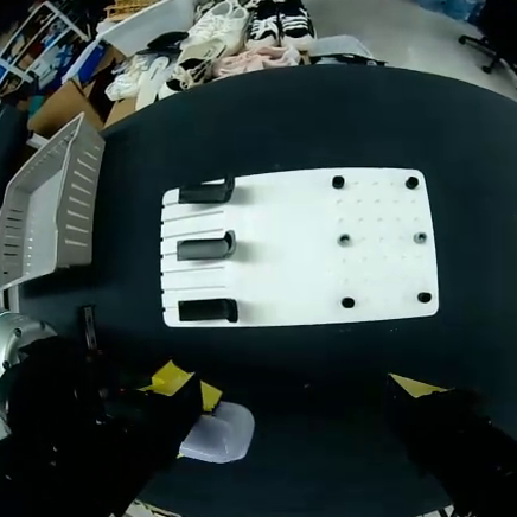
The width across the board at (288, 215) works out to 16cm.
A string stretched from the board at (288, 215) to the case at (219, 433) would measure 20cm.
